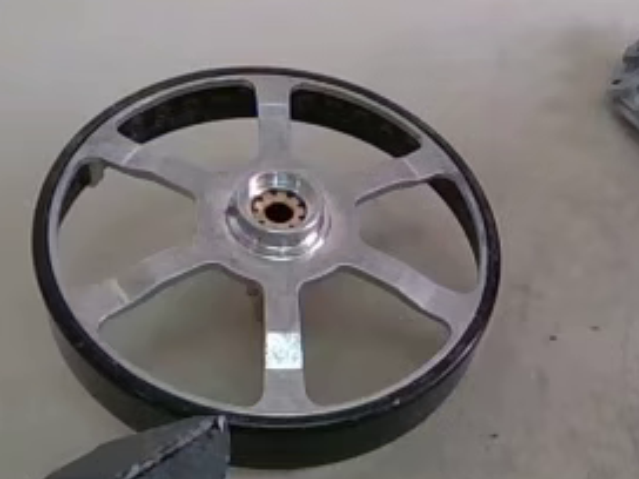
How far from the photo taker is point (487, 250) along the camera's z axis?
0.16 meters

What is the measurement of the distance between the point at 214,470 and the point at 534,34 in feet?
0.62

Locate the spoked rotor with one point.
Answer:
(266, 271)

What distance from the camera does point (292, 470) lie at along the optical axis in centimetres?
15.0

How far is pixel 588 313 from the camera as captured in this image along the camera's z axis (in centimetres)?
17.3

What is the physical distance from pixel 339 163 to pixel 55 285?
69 millimetres

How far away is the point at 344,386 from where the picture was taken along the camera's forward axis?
0.16 metres

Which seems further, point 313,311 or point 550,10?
point 550,10

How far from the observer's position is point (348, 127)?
0.19 m

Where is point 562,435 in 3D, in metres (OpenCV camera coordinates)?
(0.041, 0.033, 0.151)

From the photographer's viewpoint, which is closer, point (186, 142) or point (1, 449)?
point (1, 449)

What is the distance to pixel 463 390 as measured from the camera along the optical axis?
0.525 feet

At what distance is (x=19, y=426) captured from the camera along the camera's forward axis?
0.528ft

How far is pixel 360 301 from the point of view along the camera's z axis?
0.18m

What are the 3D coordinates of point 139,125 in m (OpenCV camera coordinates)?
(-0.032, -0.020, 0.178)

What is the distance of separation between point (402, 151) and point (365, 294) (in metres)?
0.03

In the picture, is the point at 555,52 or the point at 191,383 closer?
the point at 191,383

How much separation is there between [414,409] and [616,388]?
3.9 cm
